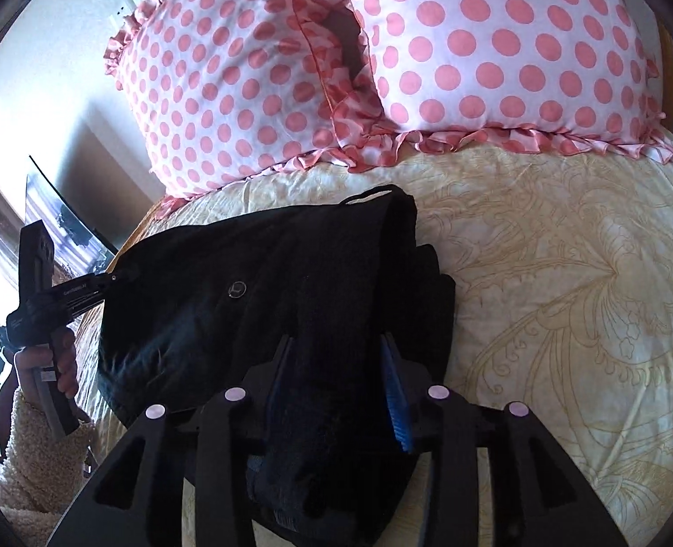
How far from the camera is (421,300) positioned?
14.0 cm

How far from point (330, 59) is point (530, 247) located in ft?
1.032

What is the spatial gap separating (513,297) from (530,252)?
37 mm

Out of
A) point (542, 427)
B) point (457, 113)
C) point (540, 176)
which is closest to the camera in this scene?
point (542, 427)

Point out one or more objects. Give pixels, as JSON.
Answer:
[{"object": "cream fleecy sleeve", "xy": [31, 445]}, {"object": "metal button", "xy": [236, 289]}, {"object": "black pants", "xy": [258, 295]}]

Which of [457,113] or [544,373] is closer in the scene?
[544,373]

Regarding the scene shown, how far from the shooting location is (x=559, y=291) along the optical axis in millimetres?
122

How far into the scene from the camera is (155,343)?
0.201m

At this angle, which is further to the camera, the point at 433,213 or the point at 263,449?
the point at 433,213

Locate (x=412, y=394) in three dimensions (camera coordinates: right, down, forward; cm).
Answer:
(2.3, 3.7, 7.6)

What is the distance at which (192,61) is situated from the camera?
255 mm

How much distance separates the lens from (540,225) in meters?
0.152

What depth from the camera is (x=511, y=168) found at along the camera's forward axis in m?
0.194

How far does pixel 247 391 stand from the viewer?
77mm

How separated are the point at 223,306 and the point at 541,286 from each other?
0.216 m

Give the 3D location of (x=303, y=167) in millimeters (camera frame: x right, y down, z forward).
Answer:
(-40, -129, 315)

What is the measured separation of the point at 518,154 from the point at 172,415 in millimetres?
308

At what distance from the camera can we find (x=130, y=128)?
18.18 inches
